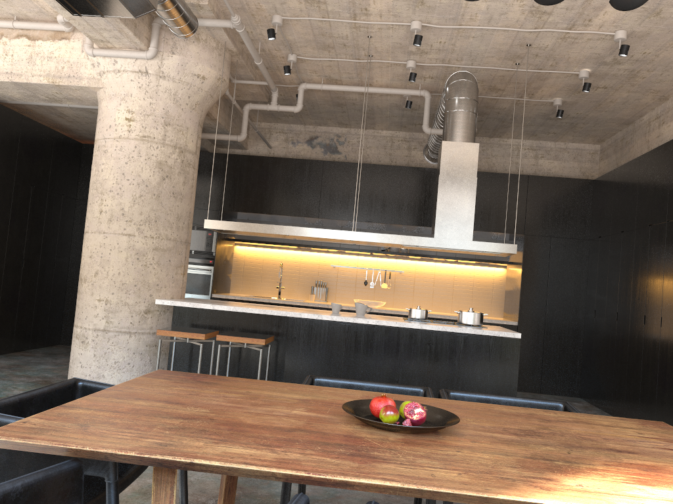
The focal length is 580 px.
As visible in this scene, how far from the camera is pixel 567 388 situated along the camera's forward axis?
7969 mm

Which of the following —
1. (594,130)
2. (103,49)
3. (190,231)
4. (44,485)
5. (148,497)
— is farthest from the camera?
(594,130)

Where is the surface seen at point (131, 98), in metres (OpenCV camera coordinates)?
(-2.03, -1.53, 5.78)

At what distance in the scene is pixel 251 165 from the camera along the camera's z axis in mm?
8520

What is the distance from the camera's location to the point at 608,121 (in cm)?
797

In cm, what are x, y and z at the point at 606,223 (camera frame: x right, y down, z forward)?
(348, -37, 749)

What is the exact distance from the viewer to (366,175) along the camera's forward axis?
8.37 meters

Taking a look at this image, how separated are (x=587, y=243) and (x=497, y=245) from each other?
121 inches

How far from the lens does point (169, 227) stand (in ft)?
19.4

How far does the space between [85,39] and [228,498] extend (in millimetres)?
5038

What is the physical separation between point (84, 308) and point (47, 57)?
2.59 m

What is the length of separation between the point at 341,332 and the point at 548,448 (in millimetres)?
3585

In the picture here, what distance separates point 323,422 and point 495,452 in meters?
0.60

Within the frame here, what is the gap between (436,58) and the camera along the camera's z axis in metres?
6.34

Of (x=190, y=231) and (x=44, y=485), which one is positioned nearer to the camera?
(x=44, y=485)

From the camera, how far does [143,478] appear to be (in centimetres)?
347

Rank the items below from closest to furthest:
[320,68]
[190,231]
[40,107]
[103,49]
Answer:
[103,49] → [190,231] → [320,68] → [40,107]

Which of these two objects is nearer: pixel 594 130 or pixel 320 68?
pixel 320 68

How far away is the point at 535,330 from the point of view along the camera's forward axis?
8.05 metres

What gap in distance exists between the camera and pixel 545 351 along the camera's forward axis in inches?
316

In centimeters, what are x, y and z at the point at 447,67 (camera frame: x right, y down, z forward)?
(126, -208, 657)

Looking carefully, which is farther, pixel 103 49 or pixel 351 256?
pixel 351 256

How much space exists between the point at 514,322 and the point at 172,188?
195 inches
